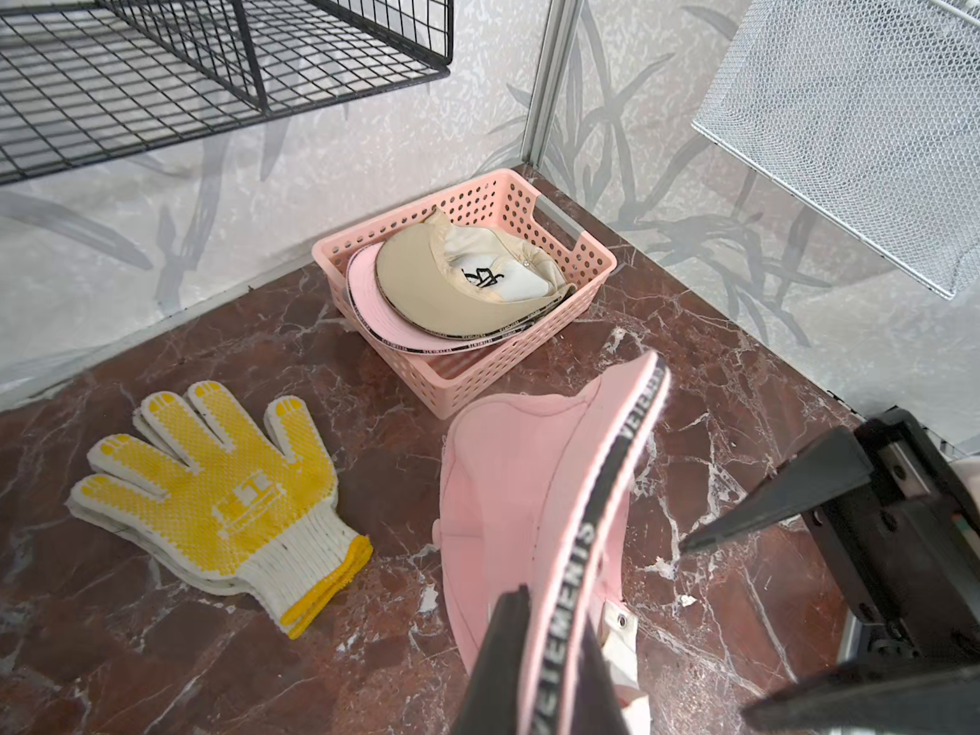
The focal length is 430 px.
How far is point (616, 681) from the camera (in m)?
0.129
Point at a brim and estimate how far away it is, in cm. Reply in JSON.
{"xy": [576, 516], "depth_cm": 7.6}
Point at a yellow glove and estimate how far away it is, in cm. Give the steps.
Location: (214, 494)
Edges: (137, 426), (365, 564)
Size in the image = √((365 - 137)² + (564 - 426)²) = 267 px
Physical size ≈ 23.0 cm
Depth = focal length × physical size / size in the image = 430 × 23.0 / 267 = 37.0 cm
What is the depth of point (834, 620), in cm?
44.9
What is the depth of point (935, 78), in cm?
45.5
